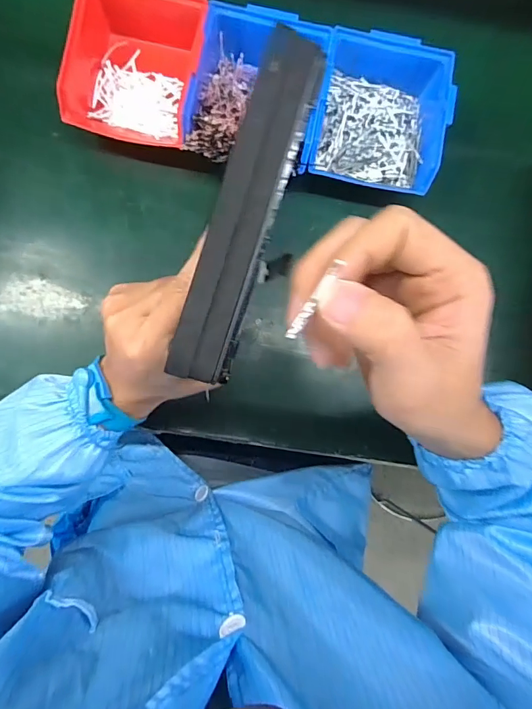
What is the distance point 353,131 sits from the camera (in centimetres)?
43.8

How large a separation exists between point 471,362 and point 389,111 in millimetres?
371

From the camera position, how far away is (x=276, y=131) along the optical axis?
0.578 ft

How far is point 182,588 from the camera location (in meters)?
0.347

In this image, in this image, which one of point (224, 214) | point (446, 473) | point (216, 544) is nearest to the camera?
point (224, 214)

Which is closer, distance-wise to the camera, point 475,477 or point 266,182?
point 266,182

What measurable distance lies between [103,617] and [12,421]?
0.528 feet

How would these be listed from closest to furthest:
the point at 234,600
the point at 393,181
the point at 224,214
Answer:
the point at 224,214
the point at 234,600
the point at 393,181

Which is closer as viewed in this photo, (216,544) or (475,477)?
(475,477)

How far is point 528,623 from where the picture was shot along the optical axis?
0.895 ft

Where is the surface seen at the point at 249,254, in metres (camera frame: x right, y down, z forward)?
(-0.007, -0.043, 0.182)

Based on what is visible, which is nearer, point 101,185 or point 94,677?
point 94,677

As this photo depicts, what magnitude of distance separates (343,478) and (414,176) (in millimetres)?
383

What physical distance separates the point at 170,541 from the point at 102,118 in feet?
1.424

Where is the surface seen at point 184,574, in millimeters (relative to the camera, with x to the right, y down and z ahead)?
(-70, 187, 361)

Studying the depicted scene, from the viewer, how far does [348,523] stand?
0.578m

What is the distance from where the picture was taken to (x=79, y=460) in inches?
12.33

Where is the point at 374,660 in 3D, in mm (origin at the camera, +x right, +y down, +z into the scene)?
(70, 196, 273)

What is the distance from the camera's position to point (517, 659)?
0.857 feet

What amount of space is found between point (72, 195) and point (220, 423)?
315 mm

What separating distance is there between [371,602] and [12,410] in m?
0.299

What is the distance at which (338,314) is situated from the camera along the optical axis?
165 millimetres

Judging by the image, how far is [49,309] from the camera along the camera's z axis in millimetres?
428
